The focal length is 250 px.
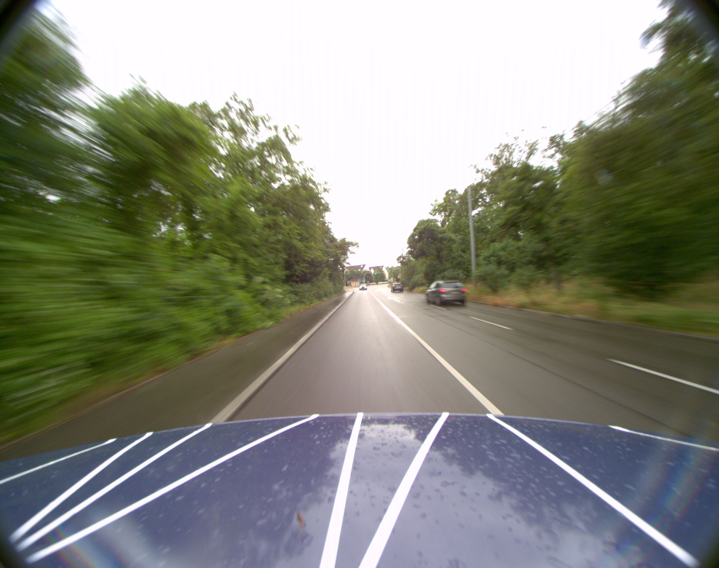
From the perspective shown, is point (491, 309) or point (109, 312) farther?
point (491, 309)

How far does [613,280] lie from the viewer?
7.94 metres

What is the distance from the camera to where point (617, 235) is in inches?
290

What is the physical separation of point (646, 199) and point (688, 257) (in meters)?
1.86

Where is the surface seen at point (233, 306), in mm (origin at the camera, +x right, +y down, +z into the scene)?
(-3682, 572, 7306)

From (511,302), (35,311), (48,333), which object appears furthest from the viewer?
(511,302)

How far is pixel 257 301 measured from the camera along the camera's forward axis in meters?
9.82

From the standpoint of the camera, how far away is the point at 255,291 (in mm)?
9848

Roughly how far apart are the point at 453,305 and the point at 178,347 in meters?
13.0

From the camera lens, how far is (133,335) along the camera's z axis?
4.29m

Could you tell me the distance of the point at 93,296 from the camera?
4721 millimetres

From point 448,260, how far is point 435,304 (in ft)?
33.7

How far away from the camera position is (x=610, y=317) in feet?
26.2

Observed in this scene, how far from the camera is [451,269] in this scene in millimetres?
24954

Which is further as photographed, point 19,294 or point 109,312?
point 109,312

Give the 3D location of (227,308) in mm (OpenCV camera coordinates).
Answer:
(-3823, 631, 7222)

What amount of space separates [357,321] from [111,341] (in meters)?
8.11

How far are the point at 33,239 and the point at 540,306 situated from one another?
14.6 meters

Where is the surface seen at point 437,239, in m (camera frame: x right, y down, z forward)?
(8.10, -5.07, 26.89)

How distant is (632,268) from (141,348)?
497 inches

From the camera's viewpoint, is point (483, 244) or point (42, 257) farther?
point (483, 244)

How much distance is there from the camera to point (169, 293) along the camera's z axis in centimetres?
544

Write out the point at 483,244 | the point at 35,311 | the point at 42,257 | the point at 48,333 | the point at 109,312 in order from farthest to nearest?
the point at 483,244
the point at 109,312
the point at 42,257
the point at 48,333
the point at 35,311
